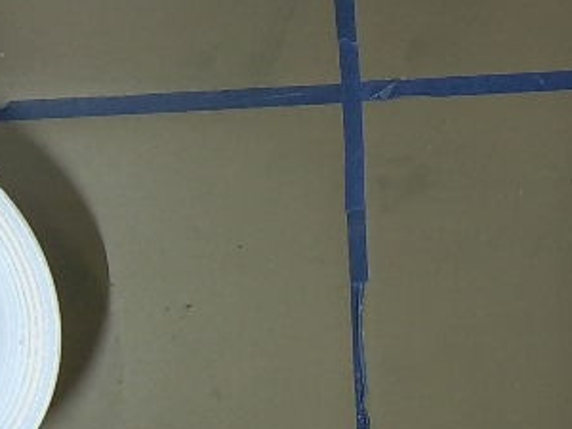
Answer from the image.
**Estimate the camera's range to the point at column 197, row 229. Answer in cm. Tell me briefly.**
The point at column 197, row 229 is at a depth of 47.9 cm.

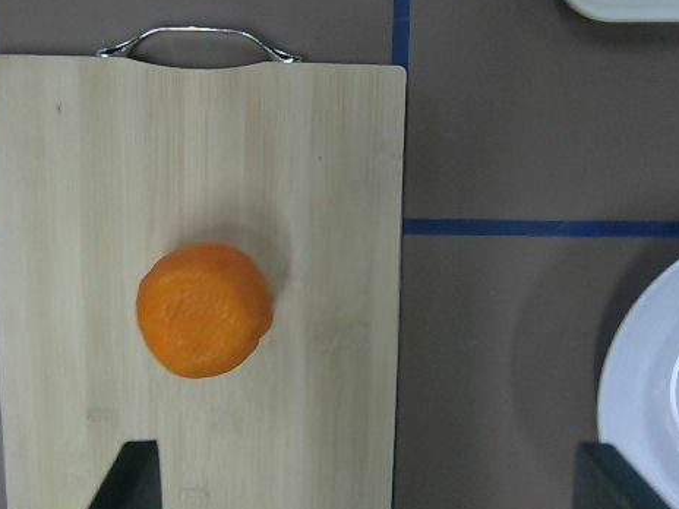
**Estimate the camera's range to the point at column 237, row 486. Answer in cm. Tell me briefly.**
The point at column 237, row 486 is at a depth of 42.5 cm.

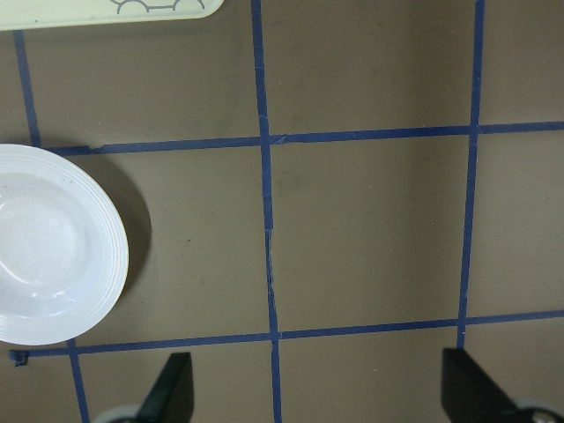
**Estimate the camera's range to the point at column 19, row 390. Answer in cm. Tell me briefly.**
The point at column 19, row 390 is at a depth of 50.4 cm.

